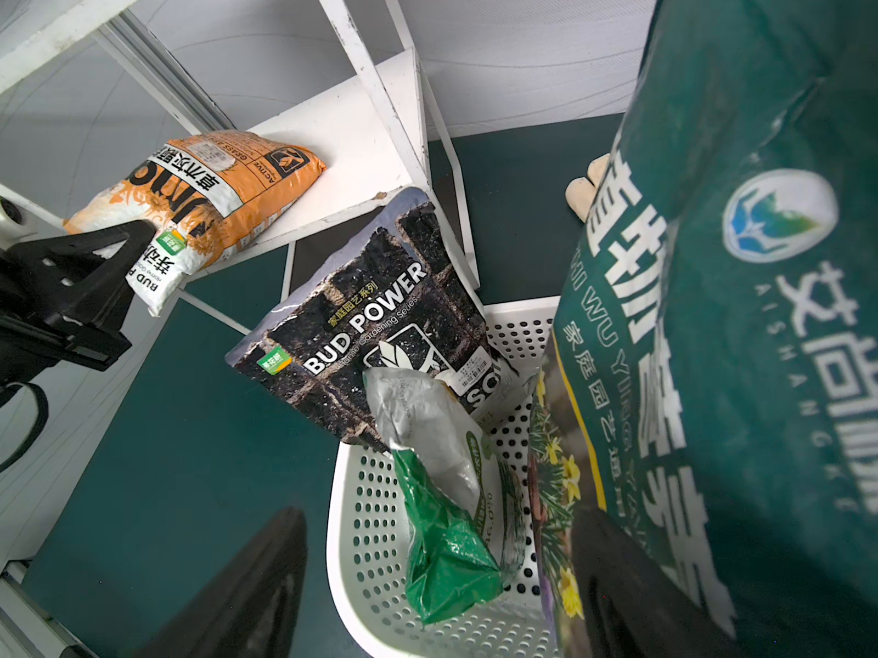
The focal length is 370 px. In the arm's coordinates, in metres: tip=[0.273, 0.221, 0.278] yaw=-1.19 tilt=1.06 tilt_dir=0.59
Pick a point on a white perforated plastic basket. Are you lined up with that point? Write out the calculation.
White perforated plastic basket: at (500, 629)
Spot straight below the gripper: (531, 555)
Offset right in the image ≈ -0.036 m
Offset up in the image ≈ -0.043 m
Image right, in the arm's axes = (cos(yaw), sin(yaw)) = (cos(-1.19), sin(-1.19)) = (0.372, -0.928)
Image up, in the arm's axes = (-sin(yaw), cos(yaw)) = (0.928, 0.372)
Move = offset right × image right + offset up × image up = -0.036 × (0.372, -0.928) + (-0.043) × (0.928, 0.372) = (-0.053, 0.017) m
Goal = tip + move = (0.273, 0.221) + (-0.053, 0.017) = (0.220, 0.238) m
Length of the move = √((-0.053)² + 0.017²) = 0.056 m
Lined up (within 0.02 m)? 0.056 ≥ 0.02, so no
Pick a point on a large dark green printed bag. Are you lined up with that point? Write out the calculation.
Large dark green printed bag: at (781, 115)
Spot straight below the gripper: (531, 555)
Offset right in the image ≈ 0.085 m
Offset up in the image ≈ 0.061 m
Image right, in the arm's axes = (cos(yaw), sin(yaw)) = (cos(-1.19), sin(-1.19)) = (0.372, -0.928)
Image up, in the arm's axes = (-sin(yaw), cos(yaw)) = (0.928, 0.372)
Move = offset right × image right + offset up × image up = 0.085 × (0.372, -0.928) + 0.061 × (0.928, 0.372) = (0.088, -0.056) m
Goal = tip + move = (0.273, 0.221) + (0.088, -0.056) = (0.361, 0.165) m
Length of the move = √(0.088² + (-0.056)²) = 0.104 m
Lined up (within 0.02 m)? 0.104 ≥ 0.02, so no
